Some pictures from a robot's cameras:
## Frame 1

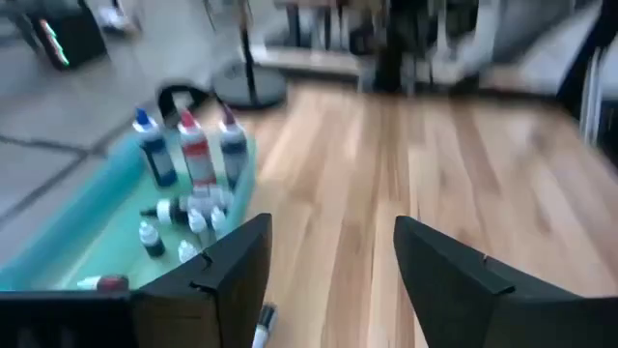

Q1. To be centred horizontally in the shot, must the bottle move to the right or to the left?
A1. Right

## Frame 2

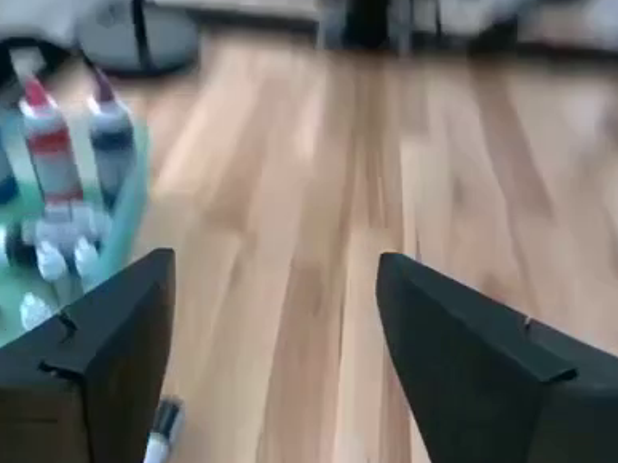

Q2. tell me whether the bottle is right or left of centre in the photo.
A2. Left

